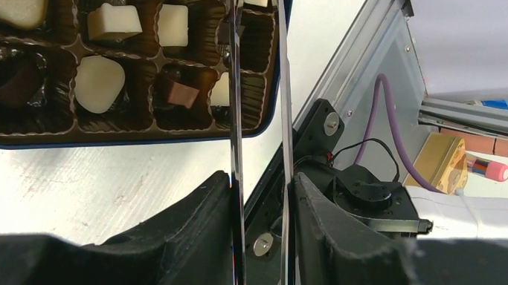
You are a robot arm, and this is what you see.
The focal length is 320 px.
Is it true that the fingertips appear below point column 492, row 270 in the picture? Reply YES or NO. NO.
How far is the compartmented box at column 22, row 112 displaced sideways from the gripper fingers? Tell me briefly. From here, 4.9 inches to the left.
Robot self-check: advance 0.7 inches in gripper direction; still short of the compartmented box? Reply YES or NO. YES
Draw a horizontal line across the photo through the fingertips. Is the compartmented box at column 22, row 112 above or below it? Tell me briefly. In the photo, the compartmented box at column 22, row 112 is above the fingertips.
